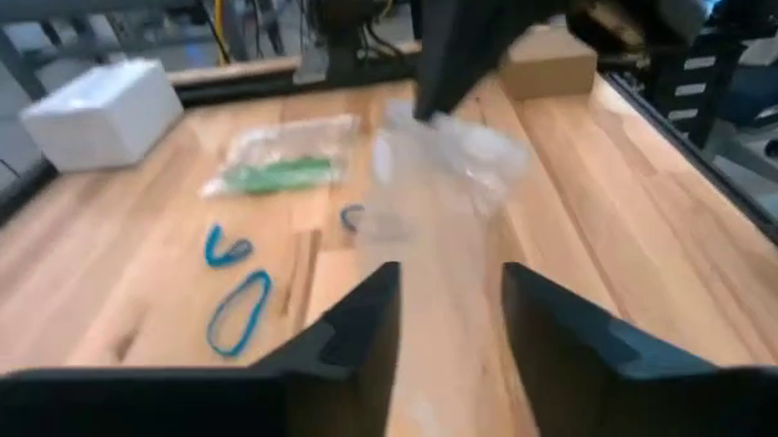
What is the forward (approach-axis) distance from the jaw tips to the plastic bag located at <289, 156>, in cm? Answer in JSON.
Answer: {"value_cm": 39.5}
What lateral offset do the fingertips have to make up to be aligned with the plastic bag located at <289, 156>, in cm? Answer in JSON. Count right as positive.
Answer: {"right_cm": -16.2}
